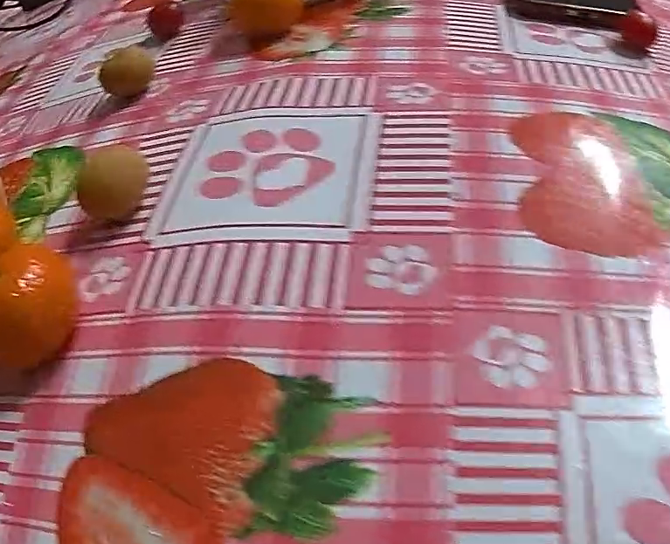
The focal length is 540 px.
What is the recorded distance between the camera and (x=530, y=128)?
0.607 ft

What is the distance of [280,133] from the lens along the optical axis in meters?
0.199

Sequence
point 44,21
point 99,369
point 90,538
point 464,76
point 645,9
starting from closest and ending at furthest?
point 90,538, point 99,369, point 464,76, point 645,9, point 44,21

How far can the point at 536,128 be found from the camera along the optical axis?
0.185 meters

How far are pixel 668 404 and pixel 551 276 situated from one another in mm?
48

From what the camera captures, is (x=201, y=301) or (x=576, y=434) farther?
(x=201, y=301)

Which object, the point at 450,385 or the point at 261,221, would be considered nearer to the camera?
the point at 450,385

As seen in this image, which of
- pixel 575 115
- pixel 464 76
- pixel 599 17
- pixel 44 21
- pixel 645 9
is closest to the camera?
pixel 575 115

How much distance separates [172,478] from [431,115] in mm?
151

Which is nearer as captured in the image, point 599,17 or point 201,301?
point 201,301

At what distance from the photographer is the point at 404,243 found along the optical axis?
0.511 feet

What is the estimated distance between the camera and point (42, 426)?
13.4 cm

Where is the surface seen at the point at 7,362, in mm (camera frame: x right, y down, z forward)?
(-98, 20, 138)

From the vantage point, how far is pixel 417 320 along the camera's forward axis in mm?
138

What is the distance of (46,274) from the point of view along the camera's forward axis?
138 mm

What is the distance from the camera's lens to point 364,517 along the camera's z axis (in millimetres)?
107

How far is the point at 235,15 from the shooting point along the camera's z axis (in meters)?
0.250

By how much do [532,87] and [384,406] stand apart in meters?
0.152

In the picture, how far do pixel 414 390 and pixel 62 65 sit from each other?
315mm

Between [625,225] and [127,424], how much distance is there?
15.5cm

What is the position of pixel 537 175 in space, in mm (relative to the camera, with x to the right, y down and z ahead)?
(65, -34, 168)

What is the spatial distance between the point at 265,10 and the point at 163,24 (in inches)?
2.94

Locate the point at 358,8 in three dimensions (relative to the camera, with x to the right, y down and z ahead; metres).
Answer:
(0.007, -0.146, 0.271)
